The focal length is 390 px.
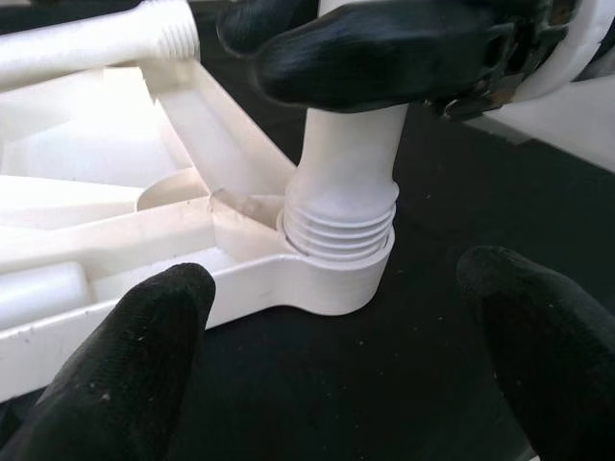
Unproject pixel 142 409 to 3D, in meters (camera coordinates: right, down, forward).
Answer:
(-0.027, 0.028, 0.061)

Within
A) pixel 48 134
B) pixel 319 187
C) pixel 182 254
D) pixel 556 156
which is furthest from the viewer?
pixel 556 156

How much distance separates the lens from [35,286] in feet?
0.510

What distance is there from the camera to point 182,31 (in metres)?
0.350

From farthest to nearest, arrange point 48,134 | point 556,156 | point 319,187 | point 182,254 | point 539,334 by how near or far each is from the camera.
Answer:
1. point 556,156
2. point 48,134
3. point 182,254
4. point 319,187
5. point 539,334

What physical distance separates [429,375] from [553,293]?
0.125 m

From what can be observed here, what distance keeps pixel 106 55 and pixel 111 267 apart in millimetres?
224

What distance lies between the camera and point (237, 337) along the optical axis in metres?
0.184

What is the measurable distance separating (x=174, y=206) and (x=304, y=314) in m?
0.084

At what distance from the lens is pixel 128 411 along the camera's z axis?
0.191 feet

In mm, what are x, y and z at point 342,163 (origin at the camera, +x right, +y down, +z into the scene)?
(12, -26, 143)

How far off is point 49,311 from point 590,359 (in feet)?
0.588

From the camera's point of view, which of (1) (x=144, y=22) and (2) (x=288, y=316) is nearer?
(2) (x=288, y=316)

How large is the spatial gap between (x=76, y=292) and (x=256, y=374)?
0.085 metres

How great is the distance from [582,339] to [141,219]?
173 mm

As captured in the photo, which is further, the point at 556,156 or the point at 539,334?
the point at 556,156

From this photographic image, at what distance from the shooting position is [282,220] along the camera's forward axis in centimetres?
17.2

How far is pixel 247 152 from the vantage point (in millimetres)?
286

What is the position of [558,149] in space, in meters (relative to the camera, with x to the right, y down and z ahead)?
(0.257, -0.087, 0.396)

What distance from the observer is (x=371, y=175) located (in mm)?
148

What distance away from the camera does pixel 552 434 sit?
0.218 ft

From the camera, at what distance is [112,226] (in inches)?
7.01

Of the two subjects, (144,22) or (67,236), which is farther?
(144,22)
